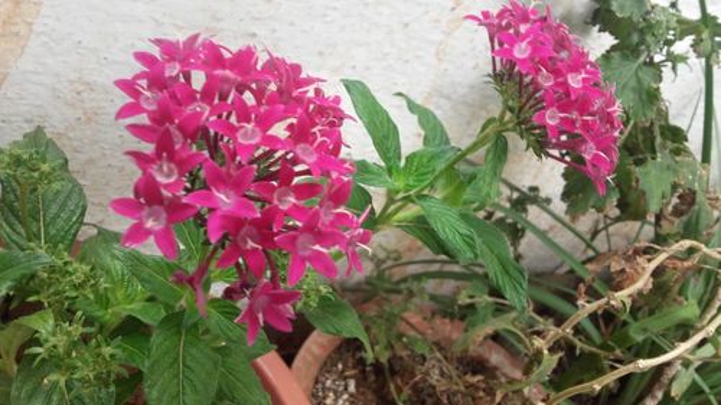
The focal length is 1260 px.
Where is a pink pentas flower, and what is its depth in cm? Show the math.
Position in the image: (238, 170)
Edges: (169, 41), (290, 326)
Size in pixels = √((290 - 169)² + (326 - 41)²) = 310 px
Real size ≈ 10.8 cm
Distance from the camera = focal length × real size / size in pixels = 1260 × 10.8 / 310 = 43.9 cm
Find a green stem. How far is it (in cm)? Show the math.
Position in the image: (447, 166)
Edges: (377, 222), (505, 116)
Size in pixels = √((505 - 377)² + (222 - 116)²) = 166 px
Real size ≈ 6.9 cm
Distance from the camera = focal length × real size / size in pixels = 1260 × 6.9 / 166 = 52.4 cm
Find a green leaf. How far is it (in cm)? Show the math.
Position in the image: (551, 245)
Edges: (493, 203), (607, 290)
Size in pixels = √((607 - 493)² + (290 - 203)²) = 143 px
Real size ≈ 7.5 cm
Distance from the camera = focal length × real size / size in pixels = 1260 × 7.5 / 143 = 66.1 cm
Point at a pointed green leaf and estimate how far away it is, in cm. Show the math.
Position in the image: (499, 261)
Edges: (470, 214), (525, 309)
Size in pixels = √((525 - 470)² + (309 - 214)²) = 110 px
Real size ≈ 4.6 cm
Distance from the camera = focal length × real size / size in pixels = 1260 × 4.6 / 110 = 52.7 cm
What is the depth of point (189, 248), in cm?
50.3
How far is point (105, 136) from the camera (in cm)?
59.3
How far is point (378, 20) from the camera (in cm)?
60.0
